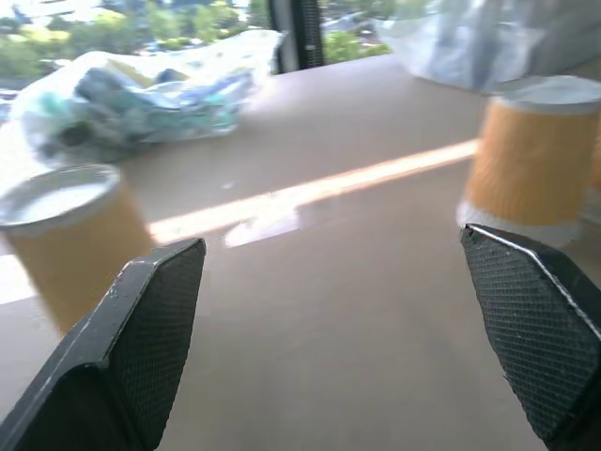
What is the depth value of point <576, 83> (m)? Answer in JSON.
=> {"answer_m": 0.21}
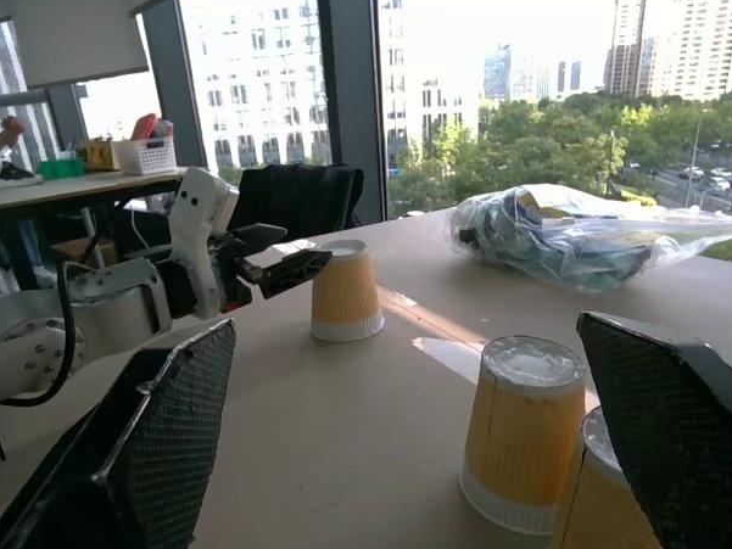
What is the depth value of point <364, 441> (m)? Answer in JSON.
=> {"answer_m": 0.33}
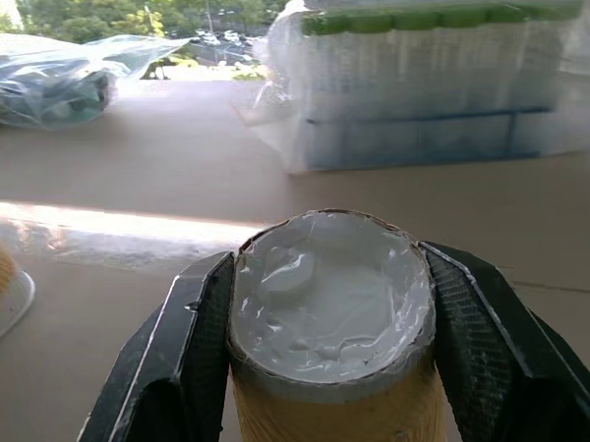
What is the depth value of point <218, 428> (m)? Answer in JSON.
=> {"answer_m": 0.07}
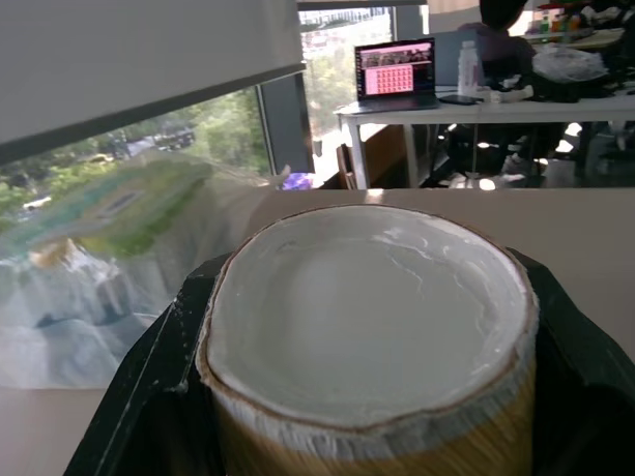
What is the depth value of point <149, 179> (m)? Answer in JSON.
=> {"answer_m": 0.42}
